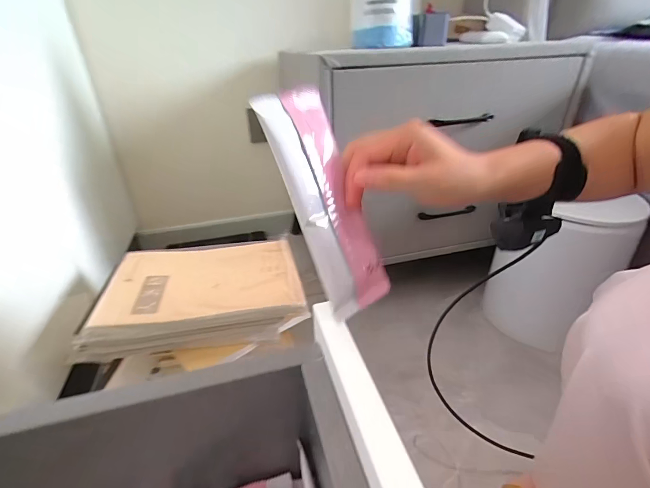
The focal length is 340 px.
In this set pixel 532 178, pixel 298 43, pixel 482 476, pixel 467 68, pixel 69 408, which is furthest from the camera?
pixel 298 43

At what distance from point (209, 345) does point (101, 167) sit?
59.1 cm

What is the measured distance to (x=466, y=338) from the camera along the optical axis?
0.618 m

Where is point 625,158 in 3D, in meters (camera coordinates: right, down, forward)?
(0.260, -0.075, 0.296)

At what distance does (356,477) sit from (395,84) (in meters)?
0.494

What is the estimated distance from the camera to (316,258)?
244 mm

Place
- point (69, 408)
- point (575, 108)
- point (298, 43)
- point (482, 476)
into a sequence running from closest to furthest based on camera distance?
point (69, 408) < point (482, 476) < point (575, 108) < point (298, 43)

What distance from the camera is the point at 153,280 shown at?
18.71 inches

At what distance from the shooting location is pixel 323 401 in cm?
22.9

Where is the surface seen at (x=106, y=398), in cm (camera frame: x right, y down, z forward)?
(-14.6, 10.3, 22.8)

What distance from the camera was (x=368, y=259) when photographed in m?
0.264

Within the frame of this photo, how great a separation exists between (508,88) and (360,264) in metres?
0.460

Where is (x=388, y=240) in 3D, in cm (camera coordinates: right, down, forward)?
(11.6, -0.7, 62.5)

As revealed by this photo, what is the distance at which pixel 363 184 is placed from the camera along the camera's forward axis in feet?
0.822

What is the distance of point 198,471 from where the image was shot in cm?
29.1

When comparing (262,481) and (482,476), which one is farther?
(482,476)

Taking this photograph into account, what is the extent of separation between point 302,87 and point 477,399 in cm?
54.3

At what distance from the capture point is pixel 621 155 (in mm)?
295

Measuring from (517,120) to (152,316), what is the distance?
2.040 ft

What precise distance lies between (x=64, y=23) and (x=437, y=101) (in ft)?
2.099

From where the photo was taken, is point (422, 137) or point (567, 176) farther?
point (567, 176)

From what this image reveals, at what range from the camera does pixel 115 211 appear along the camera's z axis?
2.882 ft

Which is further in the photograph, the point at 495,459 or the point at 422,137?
the point at 495,459
